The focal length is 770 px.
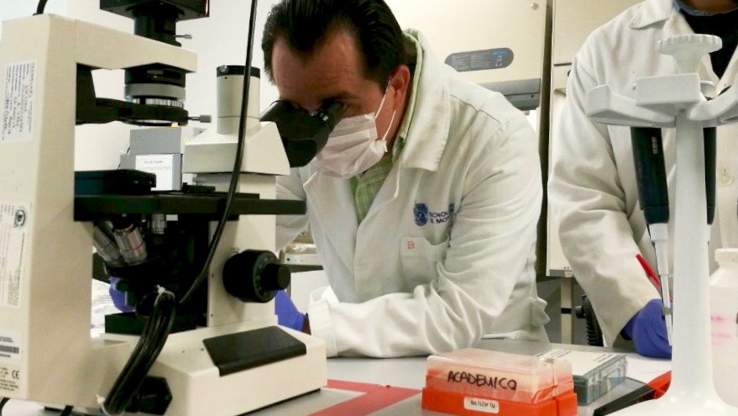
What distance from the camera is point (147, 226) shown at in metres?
0.78

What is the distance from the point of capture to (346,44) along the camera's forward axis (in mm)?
1338

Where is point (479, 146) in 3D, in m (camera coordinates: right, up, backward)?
(0.21, 0.12, -1.49)

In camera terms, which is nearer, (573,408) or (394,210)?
(573,408)

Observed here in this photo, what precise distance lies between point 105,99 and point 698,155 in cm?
57

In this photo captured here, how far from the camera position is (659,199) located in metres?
0.72

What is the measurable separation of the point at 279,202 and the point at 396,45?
686mm

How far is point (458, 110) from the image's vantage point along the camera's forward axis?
1555mm

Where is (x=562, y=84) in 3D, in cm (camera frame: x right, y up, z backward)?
(79, 51, -316)

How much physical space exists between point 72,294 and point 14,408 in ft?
0.61

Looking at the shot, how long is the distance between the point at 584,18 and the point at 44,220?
283 cm

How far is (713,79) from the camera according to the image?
1.45 metres

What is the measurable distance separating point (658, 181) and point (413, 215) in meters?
0.81

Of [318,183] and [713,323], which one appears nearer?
[713,323]

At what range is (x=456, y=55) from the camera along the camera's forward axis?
3.39 m

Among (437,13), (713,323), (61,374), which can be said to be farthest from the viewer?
(437,13)

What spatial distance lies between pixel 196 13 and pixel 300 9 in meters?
0.55

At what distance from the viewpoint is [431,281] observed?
1483 millimetres

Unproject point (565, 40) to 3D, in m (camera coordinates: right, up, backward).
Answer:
(0.80, 0.68, -3.15)

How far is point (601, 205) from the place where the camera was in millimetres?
1560

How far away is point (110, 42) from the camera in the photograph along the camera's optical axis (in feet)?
2.41

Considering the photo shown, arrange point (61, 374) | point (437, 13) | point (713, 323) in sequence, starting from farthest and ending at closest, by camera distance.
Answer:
point (437, 13) > point (713, 323) > point (61, 374)

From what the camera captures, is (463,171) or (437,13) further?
(437,13)
